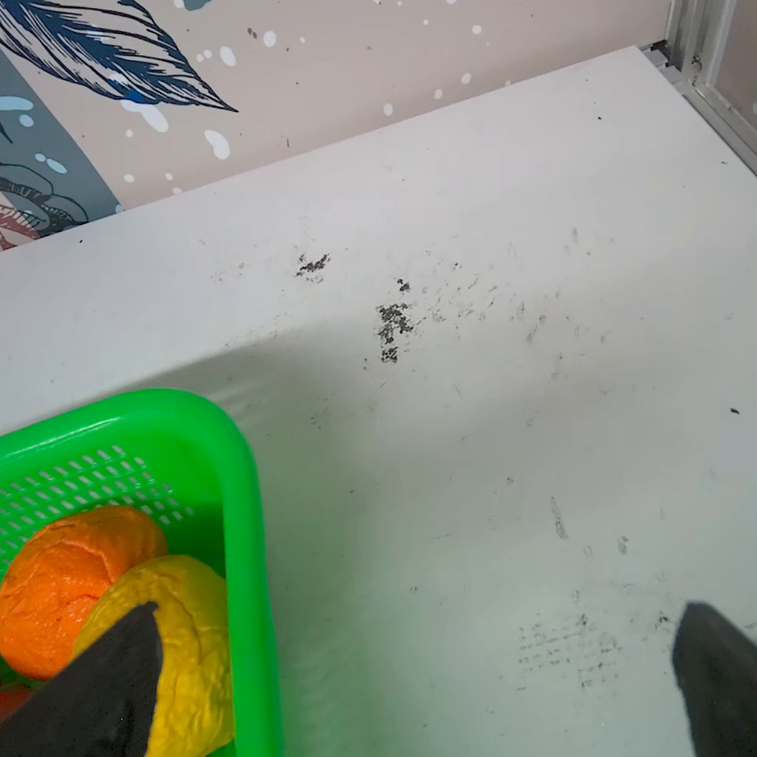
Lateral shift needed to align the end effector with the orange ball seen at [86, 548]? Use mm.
155 to the left
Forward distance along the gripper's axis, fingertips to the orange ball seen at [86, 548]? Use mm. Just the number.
109
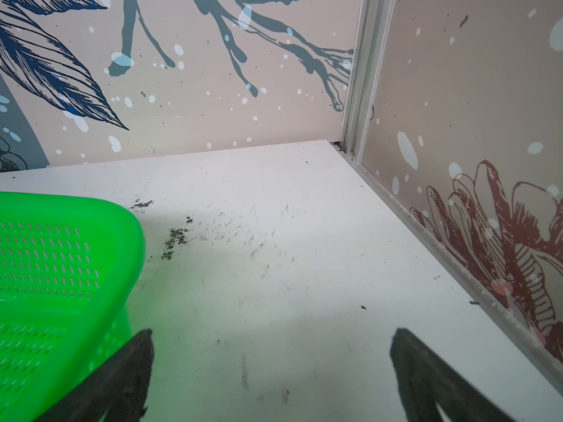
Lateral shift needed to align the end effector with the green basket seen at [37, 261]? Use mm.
195 to the left
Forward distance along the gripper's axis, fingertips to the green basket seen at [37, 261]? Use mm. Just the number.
92
